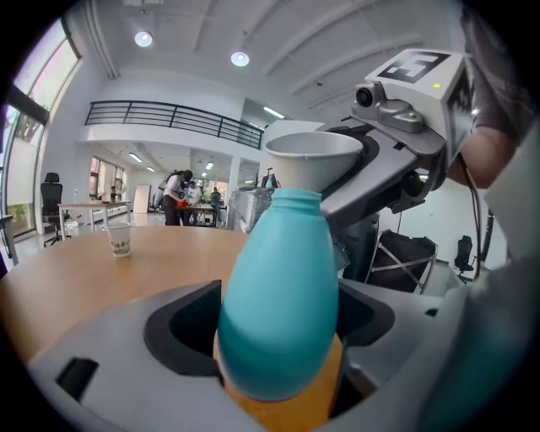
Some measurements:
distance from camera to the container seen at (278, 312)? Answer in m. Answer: The container seen at (278, 312) lies at roughly 0.06 metres from the camera.
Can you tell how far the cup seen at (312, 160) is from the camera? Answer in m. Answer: From the look of it, the cup seen at (312, 160) is 0.07 metres from the camera.
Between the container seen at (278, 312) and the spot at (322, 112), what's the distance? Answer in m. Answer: Measured point to point, the container seen at (278, 312) and the spot at (322, 112) are 7.23 metres apart.
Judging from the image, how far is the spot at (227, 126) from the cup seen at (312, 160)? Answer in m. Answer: The cup seen at (312, 160) lies at a distance from the spot at (227, 126) of about 4.64 metres.
